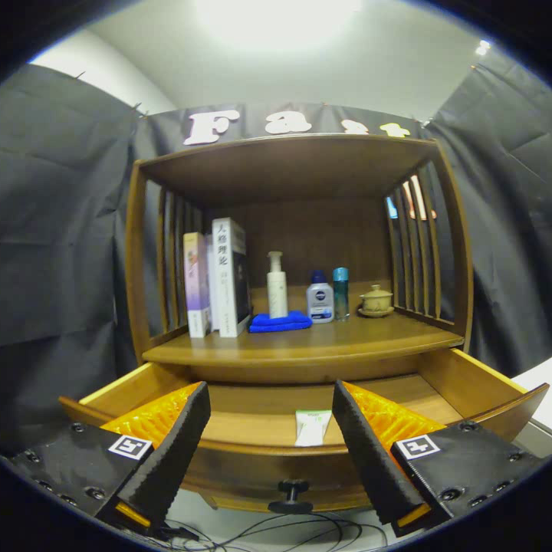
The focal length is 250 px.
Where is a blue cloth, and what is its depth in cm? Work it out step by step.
Position in the image: (265, 324)
Edge pixels: (251, 324), (309, 318)
Size in pixels = sqrt((309 - 251)**2 + (324 - 318)**2) = 58 px
Real size ~ 12.4 cm
Depth = focal length * real size / size in pixels = 250 * 12.4 / 58 = 53.4 cm
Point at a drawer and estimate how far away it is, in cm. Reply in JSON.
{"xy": [442, 384], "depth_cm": 31.9}
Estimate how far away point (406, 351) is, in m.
0.326
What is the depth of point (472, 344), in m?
0.901
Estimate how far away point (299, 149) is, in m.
0.383
